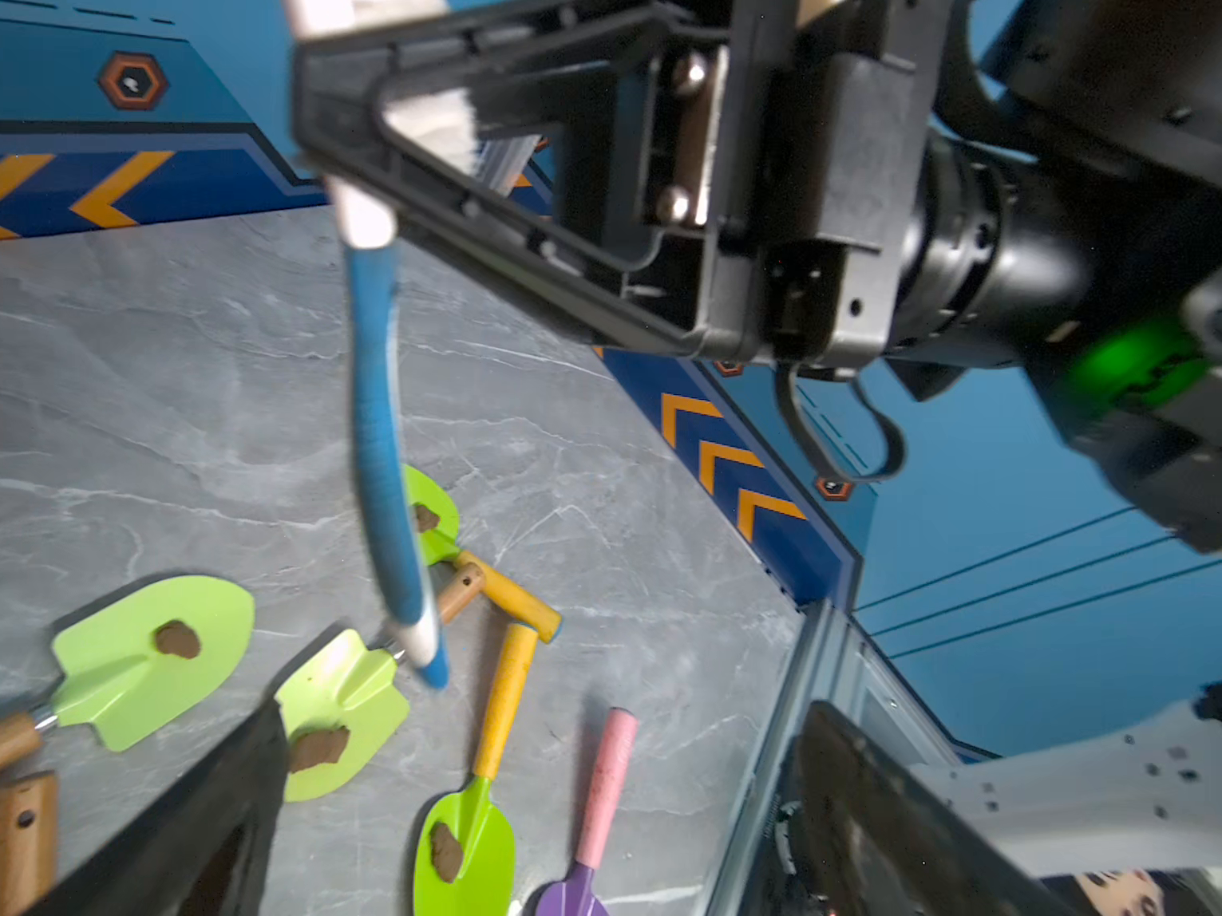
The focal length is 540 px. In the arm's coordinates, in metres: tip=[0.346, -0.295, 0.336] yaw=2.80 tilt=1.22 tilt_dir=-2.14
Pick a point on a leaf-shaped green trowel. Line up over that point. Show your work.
Leaf-shaped green trowel: pixel (158, 648)
Spot straight below the gripper: (254, 850)
Gap right in the picture ≈ -0.084 m
Gap up in the picture ≈ 0.089 m
Picture right, in the arm's axes = (cos(yaw), sin(yaw)) = (cos(2.80), sin(2.80)) = (-0.942, 0.335)
Picture up, in the arm's axes = (-sin(yaw), cos(yaw)) = (-0.335, -0.942)
Move = gap right × picture right + gap up × picture up = -0.084 × (-0.942, 0.335) + 0.089 × (-0.335, -0.942) = (0.049, -0.112) m
New position = tip + move = (0.346, -0.295) + (0.049, -0.112) = (0.395, -0.407) m
Length of the move = √(0.049² + (-0.112)²) = 0.122 m
Already lined up (within 0.02 m)? 0.122 ≥ 0.02, so no
